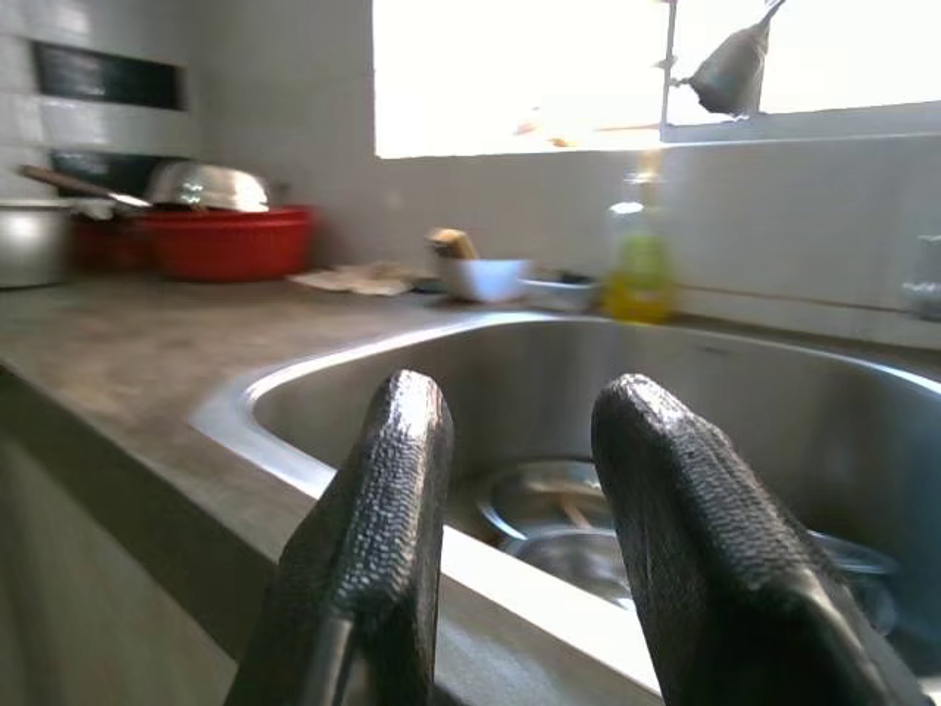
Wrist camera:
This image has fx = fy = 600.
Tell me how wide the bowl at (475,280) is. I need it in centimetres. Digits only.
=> 5.5
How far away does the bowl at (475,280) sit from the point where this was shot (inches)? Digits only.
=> 29.0
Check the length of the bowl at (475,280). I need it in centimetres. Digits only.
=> 10.3
